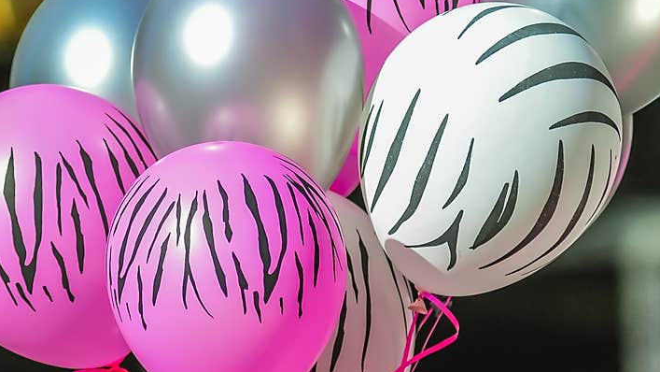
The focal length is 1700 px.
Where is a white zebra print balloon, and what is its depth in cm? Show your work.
Location: (488, 146)
Endpoints: (427, 289), (544, 14)
Apparent span = sqrt((544 - 427)^2 + (289 - 14)^2) = 299 px
Physical span ≈ 29.2 cm
Depth = focal length * physical span / apparent span = 1700 * 29.2 / 299 = 166.0 cm
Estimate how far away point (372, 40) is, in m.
1.841
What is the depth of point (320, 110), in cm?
171.7
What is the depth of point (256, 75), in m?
1.689
